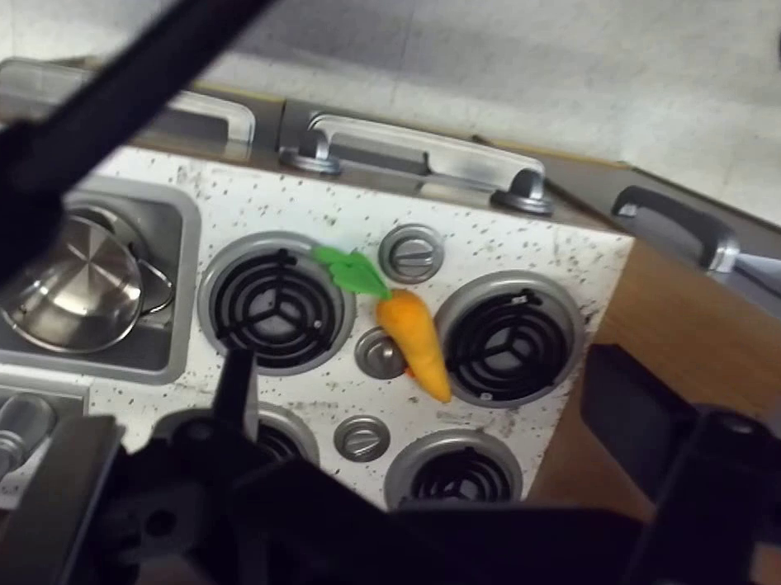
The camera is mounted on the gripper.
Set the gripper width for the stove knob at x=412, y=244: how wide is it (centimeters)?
Probably around 5.2 cm.
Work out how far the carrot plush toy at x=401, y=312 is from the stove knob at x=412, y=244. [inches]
About 2.2 in.
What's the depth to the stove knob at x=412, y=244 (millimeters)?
It's 485 mm away.
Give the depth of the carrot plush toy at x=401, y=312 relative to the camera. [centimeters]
Depth: 48.1 cm.
